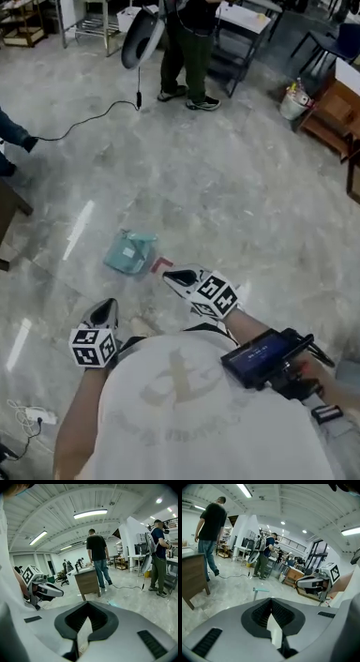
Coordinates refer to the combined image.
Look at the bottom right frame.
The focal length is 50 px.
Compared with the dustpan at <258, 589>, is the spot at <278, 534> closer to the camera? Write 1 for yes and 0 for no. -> 0
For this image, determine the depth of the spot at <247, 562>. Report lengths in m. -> 2.26 meters
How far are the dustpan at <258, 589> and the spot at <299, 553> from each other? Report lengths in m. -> 7.83 meters
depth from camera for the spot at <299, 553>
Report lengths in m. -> 6.50 meters
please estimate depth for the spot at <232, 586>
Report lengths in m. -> 1.04 meters
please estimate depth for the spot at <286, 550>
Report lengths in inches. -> 262 inches
